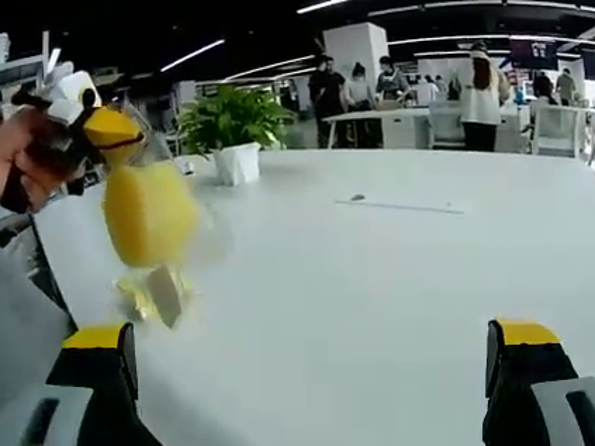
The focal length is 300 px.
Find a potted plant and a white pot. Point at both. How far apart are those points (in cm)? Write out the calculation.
Potted plant: at (229, 123), depth ~ 84.3 cm
White pot: at (235, 162), depth ~ 90.8 cm
Difference across the image ~ 11.2 cm
Depth difference = 90.8 - 84.3 = 6.5 cm
Distance = sqrt(difference across the image**2 + depth difference**2) = sqrt(11.2**2 + 6.5**2) = 12.9 cm
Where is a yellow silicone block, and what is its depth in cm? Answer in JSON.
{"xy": [151, 211], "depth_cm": 17.3}
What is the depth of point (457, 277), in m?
0.342
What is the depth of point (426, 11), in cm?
469.8
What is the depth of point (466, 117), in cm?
234.5
